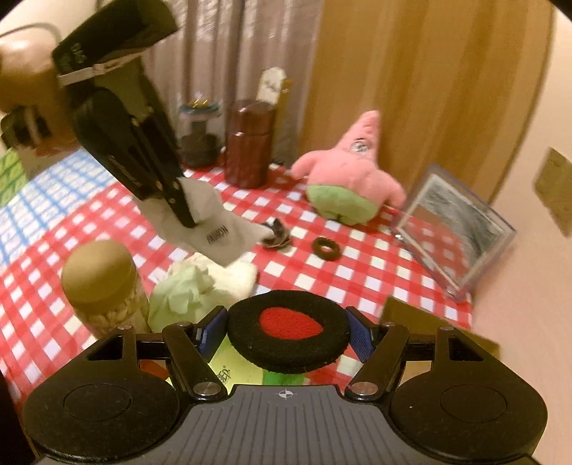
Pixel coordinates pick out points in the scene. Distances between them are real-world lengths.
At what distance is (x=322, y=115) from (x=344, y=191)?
221 mm

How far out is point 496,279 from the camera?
378 millimetres

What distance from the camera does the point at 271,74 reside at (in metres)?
1.072

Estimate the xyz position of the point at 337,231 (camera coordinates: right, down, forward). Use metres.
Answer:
(0.108, -0.033, 0.532)

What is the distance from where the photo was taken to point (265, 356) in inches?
4.49

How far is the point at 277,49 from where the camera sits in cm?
120.9

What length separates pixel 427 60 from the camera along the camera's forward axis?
0.388 meters

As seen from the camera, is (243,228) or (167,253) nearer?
(243,228)

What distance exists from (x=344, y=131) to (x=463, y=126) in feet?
0.916

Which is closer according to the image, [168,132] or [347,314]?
[347,314]

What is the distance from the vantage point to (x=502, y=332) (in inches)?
11.75

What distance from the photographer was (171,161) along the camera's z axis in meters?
0.207

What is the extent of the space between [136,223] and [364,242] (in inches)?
18.07

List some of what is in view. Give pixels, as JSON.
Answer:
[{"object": "beige-lidded glass jar", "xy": [102, 286]}]

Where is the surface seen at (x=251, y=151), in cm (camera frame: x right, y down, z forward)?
(-7.0, -21.0, 55.5)

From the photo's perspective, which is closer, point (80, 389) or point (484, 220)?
point (80, 389)

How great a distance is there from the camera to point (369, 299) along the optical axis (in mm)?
416

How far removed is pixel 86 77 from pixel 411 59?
0.563 metres
